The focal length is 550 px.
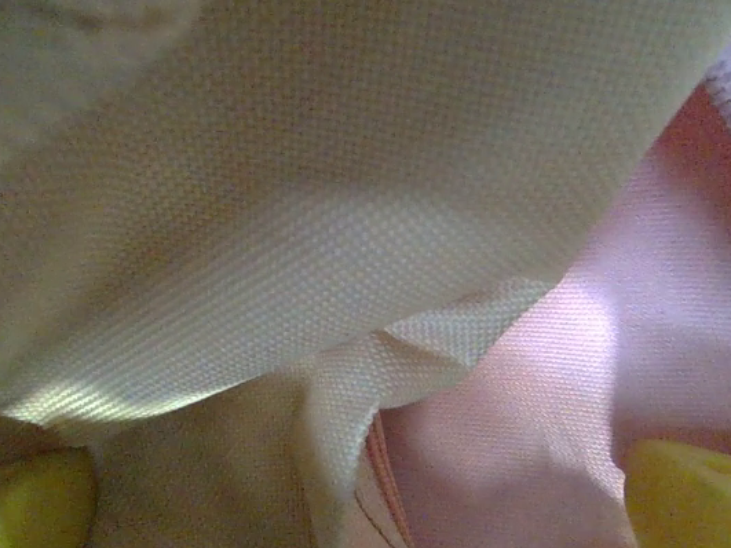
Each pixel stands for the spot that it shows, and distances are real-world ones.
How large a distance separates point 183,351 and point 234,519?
37 millimetres

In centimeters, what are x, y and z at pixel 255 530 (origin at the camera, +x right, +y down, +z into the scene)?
(-1.9, 4.5, 9.4)

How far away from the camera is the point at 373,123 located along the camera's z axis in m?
0.068

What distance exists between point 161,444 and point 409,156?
0.222ft

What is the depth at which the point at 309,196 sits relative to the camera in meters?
0.070

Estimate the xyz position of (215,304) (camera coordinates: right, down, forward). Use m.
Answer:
(-0.020, 0.004, 0.073)

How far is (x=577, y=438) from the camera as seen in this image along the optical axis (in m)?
0.110

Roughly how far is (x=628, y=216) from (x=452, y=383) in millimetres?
48

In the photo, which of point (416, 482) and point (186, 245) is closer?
point (186, 245)

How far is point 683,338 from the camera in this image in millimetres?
106

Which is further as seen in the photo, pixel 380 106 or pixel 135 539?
pixel 135 539

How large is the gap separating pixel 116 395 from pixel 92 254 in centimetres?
2.1

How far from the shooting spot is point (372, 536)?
0.324 feet

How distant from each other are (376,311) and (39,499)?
0.056 meters

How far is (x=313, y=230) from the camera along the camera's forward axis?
7.1 cm

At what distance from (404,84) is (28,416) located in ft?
0.229

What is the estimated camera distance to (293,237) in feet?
0.234

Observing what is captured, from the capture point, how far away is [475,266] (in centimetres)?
8.0

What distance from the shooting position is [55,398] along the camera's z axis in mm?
76

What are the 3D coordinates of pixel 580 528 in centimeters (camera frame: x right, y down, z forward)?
(4.2, 5.0, 10.8)

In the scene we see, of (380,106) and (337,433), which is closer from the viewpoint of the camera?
(380,106)
